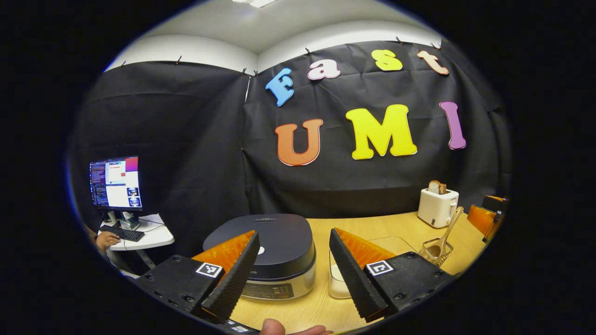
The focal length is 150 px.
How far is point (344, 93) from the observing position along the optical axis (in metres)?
0.679

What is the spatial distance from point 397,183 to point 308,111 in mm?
660

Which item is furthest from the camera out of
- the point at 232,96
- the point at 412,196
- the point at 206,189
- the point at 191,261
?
the point at 232,96

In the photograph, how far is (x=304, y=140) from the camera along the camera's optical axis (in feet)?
2.681

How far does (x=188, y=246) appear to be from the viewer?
642 mm

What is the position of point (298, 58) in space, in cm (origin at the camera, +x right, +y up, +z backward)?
(1.2, 95.8, -83.3)

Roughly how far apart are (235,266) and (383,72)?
966 mm

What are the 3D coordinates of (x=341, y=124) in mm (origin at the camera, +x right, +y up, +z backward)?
(232, 261, -709)

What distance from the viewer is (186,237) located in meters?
0.656

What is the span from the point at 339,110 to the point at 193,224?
1.156m

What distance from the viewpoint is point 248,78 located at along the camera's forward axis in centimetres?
103.1

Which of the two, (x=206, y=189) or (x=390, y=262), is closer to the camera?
(x=390, y=262)

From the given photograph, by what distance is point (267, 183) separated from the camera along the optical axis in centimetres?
90.9

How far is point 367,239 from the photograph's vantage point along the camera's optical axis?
17.53 inches

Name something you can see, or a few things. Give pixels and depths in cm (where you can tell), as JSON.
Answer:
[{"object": "chopstick holder", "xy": [434, 251]}, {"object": "wooden spoon", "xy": [447, 230]}, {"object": "rice cooker", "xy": [272, 253]}, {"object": "wooden counter", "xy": [372, 228], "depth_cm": 52.9}, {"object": "white toaster", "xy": [437, 207]}, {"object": "clear rice container", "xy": [338, 288]}]

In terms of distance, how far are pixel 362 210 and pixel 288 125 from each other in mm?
696

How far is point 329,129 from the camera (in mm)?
747

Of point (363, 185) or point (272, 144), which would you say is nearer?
point (363, 185)
